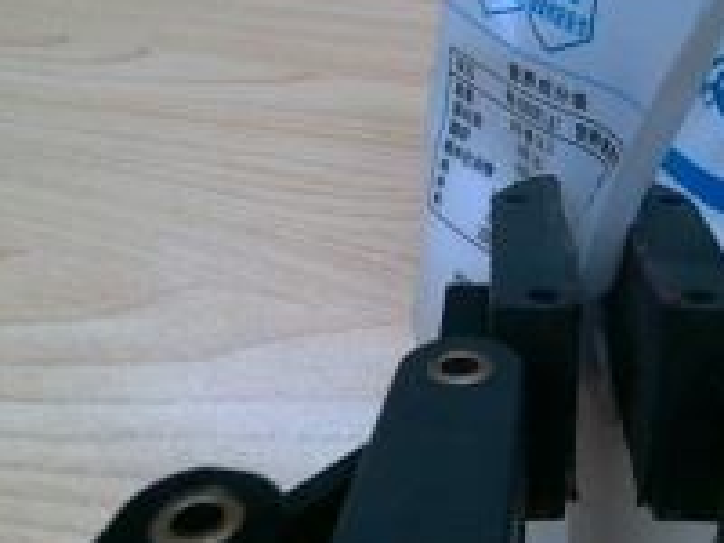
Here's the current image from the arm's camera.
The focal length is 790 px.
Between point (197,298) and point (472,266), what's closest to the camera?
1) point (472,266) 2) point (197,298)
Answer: 1) point (472,266)
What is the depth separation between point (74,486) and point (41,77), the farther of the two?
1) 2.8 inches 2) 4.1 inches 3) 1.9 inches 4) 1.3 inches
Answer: 2) 4.1 inches
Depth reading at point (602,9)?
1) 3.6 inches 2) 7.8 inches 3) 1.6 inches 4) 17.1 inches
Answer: 1) 3.6 inches
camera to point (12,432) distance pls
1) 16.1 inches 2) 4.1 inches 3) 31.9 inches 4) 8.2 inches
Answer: 4) 8.2 inches
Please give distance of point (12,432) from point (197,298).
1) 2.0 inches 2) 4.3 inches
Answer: 1) 2.0 inches
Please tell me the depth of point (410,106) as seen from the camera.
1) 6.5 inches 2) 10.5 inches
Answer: 2) 10.5 inches
